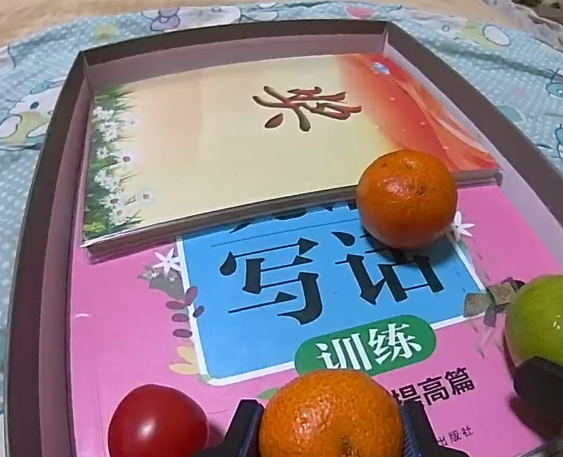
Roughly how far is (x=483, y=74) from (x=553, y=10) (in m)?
1.182

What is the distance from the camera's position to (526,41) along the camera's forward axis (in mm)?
388

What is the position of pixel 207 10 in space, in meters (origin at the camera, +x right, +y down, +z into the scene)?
(-0.070, -0.198, 0.353)

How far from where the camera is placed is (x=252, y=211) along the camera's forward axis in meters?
0.182

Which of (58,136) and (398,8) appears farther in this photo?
(398,8)

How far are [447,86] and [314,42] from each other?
0.327 feet

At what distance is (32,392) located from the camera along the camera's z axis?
0.112 meters

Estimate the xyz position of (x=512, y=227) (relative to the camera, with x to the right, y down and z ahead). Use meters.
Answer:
(0.110, -0.004, 0.189)

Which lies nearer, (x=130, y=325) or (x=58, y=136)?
(x=130, y=325)

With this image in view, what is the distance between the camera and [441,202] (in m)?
0.157

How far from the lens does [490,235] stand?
18.4 centimetres

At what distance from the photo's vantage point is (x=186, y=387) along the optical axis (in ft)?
0.434

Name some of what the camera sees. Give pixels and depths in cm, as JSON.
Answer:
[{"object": "red tomato", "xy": [159, 434], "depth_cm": 9.8}, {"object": "shallow purple-rimmed tray", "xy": [41, 215], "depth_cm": 15.9}, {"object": "orange mandarin", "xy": [333, 440], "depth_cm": 9.1}, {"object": "pink book", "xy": [133, 327], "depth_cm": 14.8}]

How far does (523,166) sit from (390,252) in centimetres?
9.2

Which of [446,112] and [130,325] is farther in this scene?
[446,112]

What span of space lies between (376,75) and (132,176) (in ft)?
0.552

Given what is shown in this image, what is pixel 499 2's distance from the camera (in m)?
1.157

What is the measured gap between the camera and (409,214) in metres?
0.156
